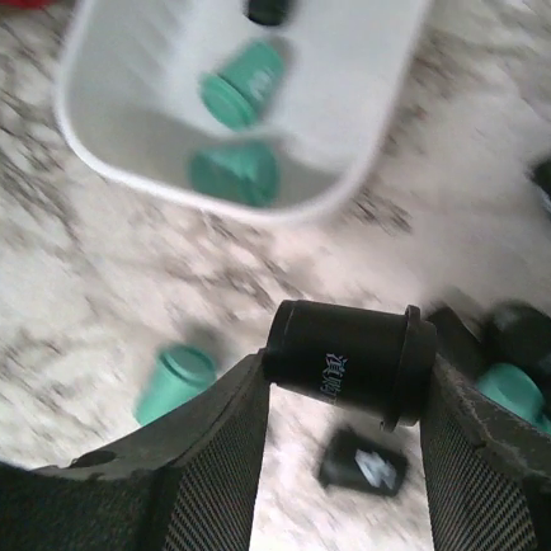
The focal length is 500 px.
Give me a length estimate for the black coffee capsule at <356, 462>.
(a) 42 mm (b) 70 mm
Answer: a
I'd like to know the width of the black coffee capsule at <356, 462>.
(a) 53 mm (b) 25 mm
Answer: b
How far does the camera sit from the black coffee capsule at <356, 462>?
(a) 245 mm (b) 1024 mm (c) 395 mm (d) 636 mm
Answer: a
